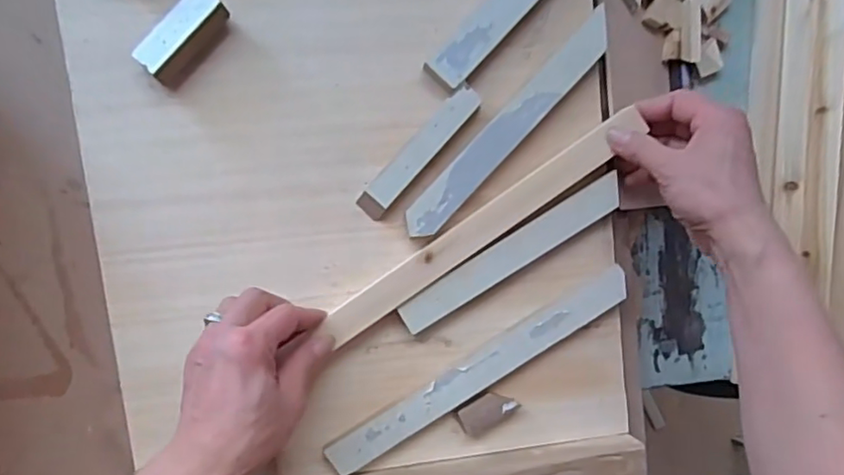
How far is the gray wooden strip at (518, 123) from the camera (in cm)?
49.1
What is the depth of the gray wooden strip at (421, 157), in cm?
48.5
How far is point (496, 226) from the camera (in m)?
0.487
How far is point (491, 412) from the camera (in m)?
0.507
